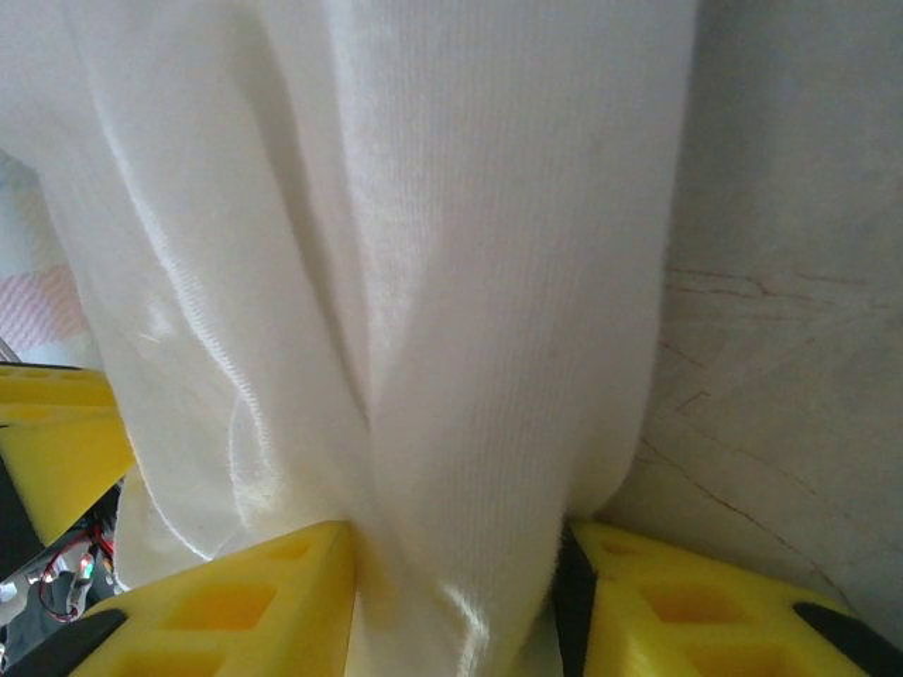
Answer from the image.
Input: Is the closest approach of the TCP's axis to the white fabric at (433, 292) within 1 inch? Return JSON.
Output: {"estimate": false}
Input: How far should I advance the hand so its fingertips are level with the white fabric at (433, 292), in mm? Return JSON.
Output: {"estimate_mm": 7}
